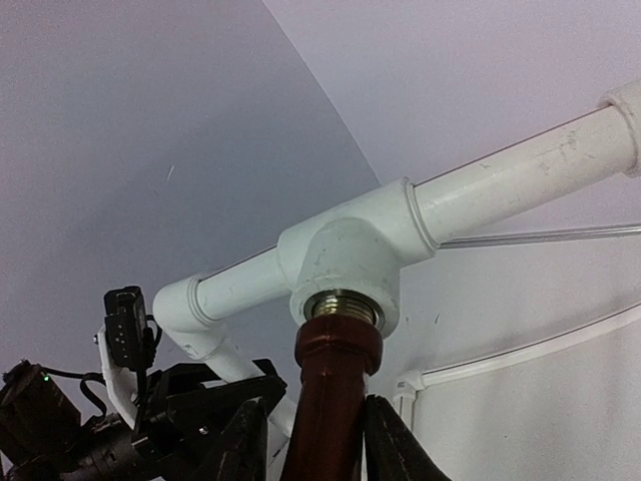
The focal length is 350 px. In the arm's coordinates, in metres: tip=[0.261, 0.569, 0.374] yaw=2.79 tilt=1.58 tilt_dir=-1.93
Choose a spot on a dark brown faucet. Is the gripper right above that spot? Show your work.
Dark brown faucet: at (336, 400)
Spot straight below the gripper: (320, 413)
Error right in the image ≈ 0.010 m
Error up in the image ≈ -0.005 m, after correcting for the viewing angle (in raw pixels, the point is above the landing spot)
Image right, in the arm's axes = (cos(yaw), sin(yaw)) = (cos(2.79), sin(2.79)) = (-0.939, 0.344)
Image up, in the arm's axes = (-sin(yaw), cos(yaw)) = (-0.344, -0.939)
Move = error right × image right + error up × image up = 0.010 × (-0.939, 0.344) + (-0.005) × (-0.344, -0.939) = (-0.008, 0.008) m
Target = tip + move = (0.261, 0.569) + (-0.008, 0.008) = (0.253, 0.577) m
Distance to move = √((-0.008)² + 0.008²) = 0.011 m
Lined up (within 0.02 m)? 0.011 < 0.02, so yes
